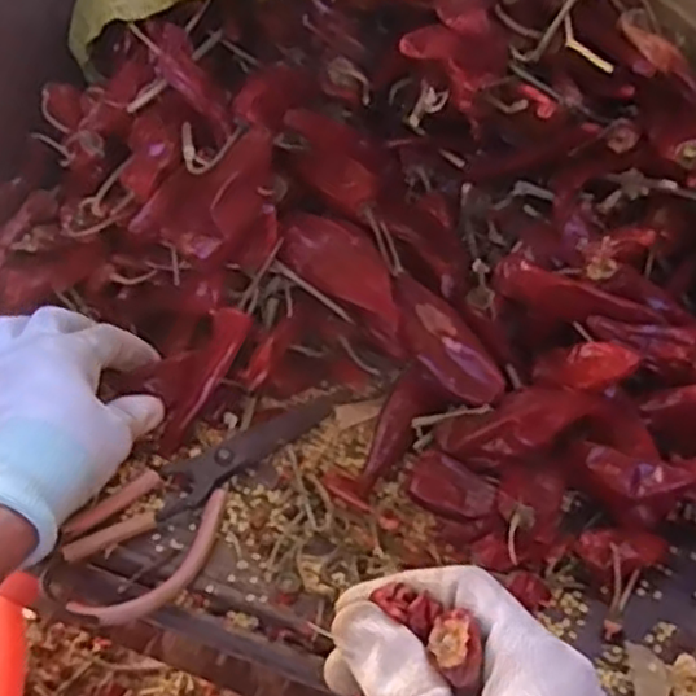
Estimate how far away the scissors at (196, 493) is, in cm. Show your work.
Edge pixels: (74, 563), (335, 391)
Actual size across the view ≈ 16.8 cm
Size in the image = √((335 − 74)² + (563 − 391)²) = 313 px
Focal length ≈ 870 px
Depth = focal length × actual size / size in the image = 870 × 16.8 / 313 = 46.7 cm
